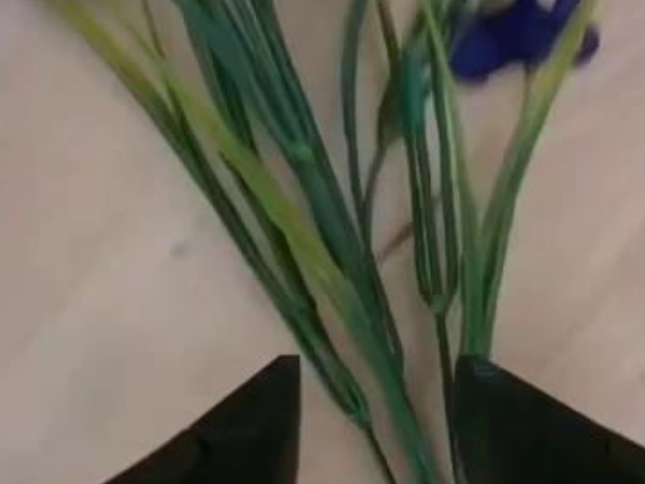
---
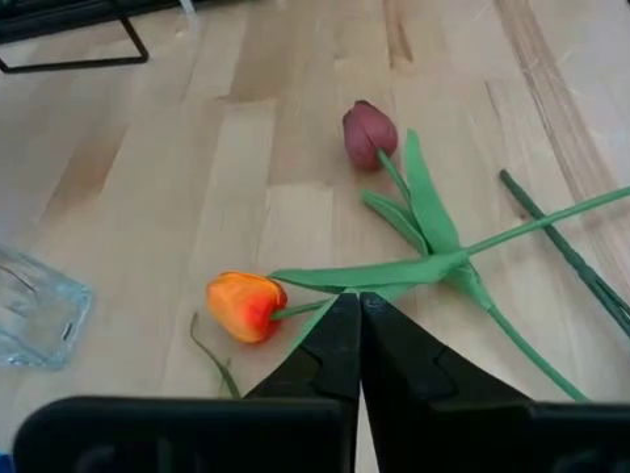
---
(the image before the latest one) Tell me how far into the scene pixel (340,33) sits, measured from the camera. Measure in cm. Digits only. 13.8
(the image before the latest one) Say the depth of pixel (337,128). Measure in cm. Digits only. 13.5
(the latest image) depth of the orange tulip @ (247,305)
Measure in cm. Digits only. 21.4
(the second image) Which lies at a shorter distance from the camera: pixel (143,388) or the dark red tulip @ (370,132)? pixel (143,388)
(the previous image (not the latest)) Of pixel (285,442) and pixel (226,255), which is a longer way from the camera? pixel (226,255)
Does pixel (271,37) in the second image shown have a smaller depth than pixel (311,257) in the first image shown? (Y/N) N
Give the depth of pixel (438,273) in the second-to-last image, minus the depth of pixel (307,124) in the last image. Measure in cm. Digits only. -20.3
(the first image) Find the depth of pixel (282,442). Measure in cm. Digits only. 8.2
